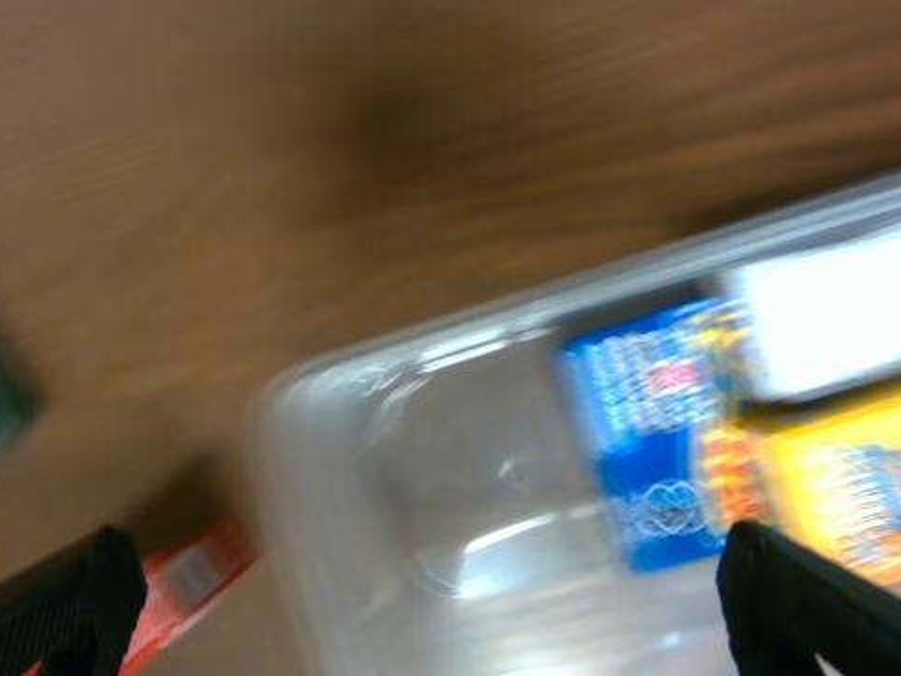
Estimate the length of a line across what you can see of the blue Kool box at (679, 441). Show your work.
True span ≈ 9.9 cm
Opposite edges: (644, 316), (712, 554)
Apparent span = √((712 - 644)² + (554 - 316)²) = 248 px
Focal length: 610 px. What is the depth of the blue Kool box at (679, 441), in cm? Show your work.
Distance from the camera = focal length × true span / apparent span = 610 × 9.9 / 248 = 24.4 cm
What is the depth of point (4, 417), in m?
0.282
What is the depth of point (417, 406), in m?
0.286
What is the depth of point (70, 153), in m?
0.309
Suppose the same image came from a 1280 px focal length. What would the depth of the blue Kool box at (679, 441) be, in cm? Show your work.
Distance from the camera = focal length × true span / apparent span = 1280 × 9.9 / 248 = 51.1 cm
